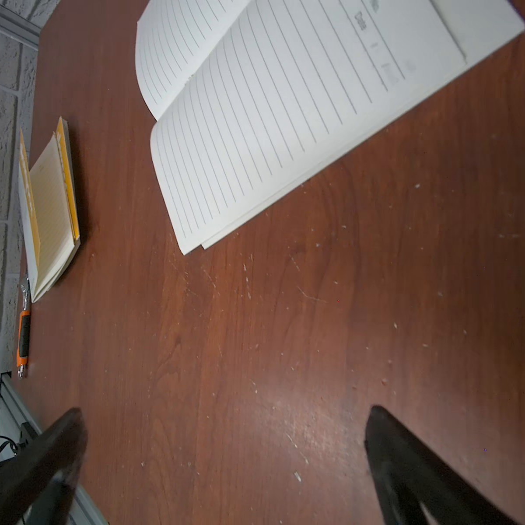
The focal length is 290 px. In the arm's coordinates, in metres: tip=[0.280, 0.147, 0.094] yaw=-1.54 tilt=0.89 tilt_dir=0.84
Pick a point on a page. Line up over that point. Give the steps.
Page: at (181, 28)
Where the gripper would land: (337, 373)
Error right in the image ~ -0.128 m
Error up in the image ~ 0.257 m
Image right, in the arm's axes = (cos(yaw), sin(yaw)) = (cos(-1.54), sin(-1.54)) = (0.031, -1.000)
Image up, in the arm's axes = (-sin(yaw), cos(yaw)) = (1.000, 0.031)
Move = error right * image right + error up * image up = -0.128 * (0.031, -1.000) + 0.257 * (1.000, 0.031) = (0.253, 0.136) m
Goal = tip + move = (0.280, 0.147) + (0.253, 0.136) = (0.533, 0.283) m
Length of the move = sqrt(0.253**2 + 0.136**2) = 0.287 m
Already lined up (within 0.02 m)? 0.287 >= 0.02, so no
